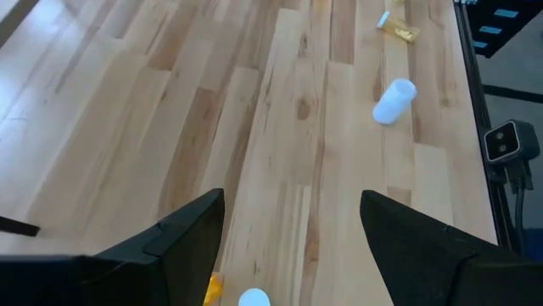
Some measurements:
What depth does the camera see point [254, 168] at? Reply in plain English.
Point [254, 168] sits 34.5 cm from the camera.

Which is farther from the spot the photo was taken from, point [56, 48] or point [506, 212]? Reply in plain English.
Measured from the camera, the farther of point [56, 48] and point [506, 212] is point [56, 48].

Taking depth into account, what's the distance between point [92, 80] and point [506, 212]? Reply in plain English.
Between point [92, 80] and point [506, 212], the distance is 57.7 cm.

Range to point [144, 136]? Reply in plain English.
The range from the camera to point [144, 136] is 35.4 cm.

